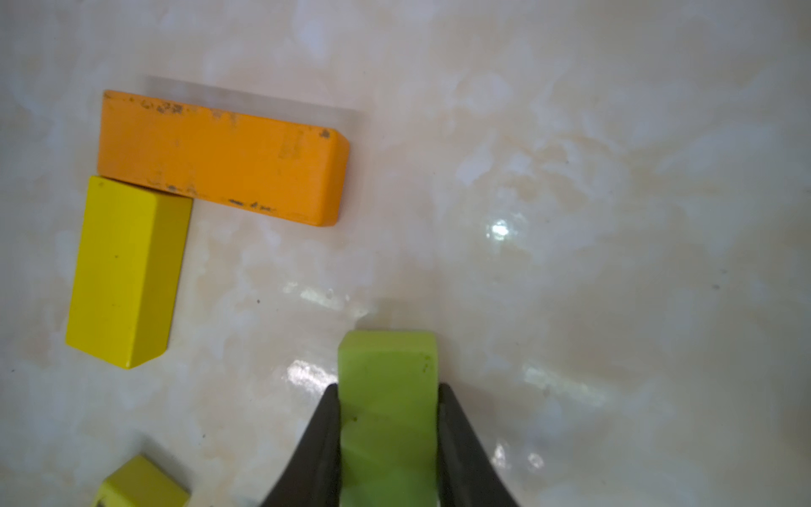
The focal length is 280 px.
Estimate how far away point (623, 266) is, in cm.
8.7
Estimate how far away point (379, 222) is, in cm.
9.9
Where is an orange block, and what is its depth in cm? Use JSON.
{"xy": [266, 166], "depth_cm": 8.9}
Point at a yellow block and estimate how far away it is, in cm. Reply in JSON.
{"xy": [136, 220], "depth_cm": 9.8}
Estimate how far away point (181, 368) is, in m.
0.114
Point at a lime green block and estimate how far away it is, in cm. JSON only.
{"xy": [387, 361], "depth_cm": 8.0}
